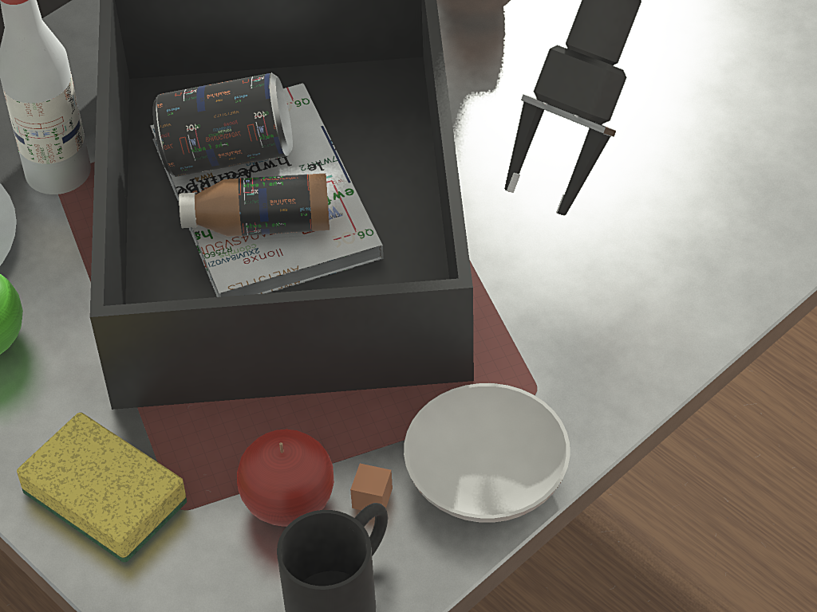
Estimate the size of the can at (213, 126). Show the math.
Real size: about 11.8 cm
Endpoints: (156, 137), (288, 112)
Apparent size = sqrt((288 - 156)^2 + (137 - 112)^2) = 134 px
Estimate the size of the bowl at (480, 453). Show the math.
Real size: about 13.0 cm
Endpoints: (404, 453), (569, 453)
Apparent size = 569 - 404 = 165 px
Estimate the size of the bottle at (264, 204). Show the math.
Real size: about 12.7 cm
Endpoints: (179, 210), (327, 201)
Apparent size = sqrt((327 - 179)^2 + (210 - 201)^2) = 148 px
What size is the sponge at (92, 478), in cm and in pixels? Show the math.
Real size: about 11.8 cm
Endpoints: (43, 444), (161, 526)
Apparent size = sqrt((161 - 43)^2 + (526 - 444)^2) = 144 px
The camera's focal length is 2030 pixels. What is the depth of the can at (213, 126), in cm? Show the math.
Distance from the camera = focal length * real size / apparent size = 2030 * 11.8 / 134 = 178.8 cm
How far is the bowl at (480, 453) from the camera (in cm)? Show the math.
Distance from the camera = focal length * real size / apparent size = 2030 * 13.0 / 165 = 159.9 cm
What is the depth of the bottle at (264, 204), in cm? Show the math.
Distance from the camera = focal length * real size / apparent size = 2030 * 12.7 / 148 = 174.2 cm
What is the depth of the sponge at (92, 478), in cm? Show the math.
Distance from the camera = focal length * real size / apparent size = 2030 * 11.8 / 144 = 166.3 cm
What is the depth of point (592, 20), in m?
1.616
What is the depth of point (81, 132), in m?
1.811
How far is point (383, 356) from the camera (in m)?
1.649
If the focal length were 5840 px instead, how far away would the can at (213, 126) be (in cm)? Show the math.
Distance from the camera = focal length * real size / apparent size = 5840 * 11.8 / 134 = 514.3 cm
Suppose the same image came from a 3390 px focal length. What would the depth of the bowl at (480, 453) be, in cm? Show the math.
Distance from the camera = focal length * real size / apparent size = 3390 * 13.0 / 165 = 267.1 cm
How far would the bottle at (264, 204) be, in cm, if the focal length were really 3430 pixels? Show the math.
Distance from the camera = focal length * real size / apparent size = 3430 * 12.7 / 148 = 294.3 cm
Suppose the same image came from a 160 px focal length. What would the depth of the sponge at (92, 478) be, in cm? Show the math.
Distance from the camera = focal length * real size / apparent size = 160 * 11.8 / 144 = 13.1 cm
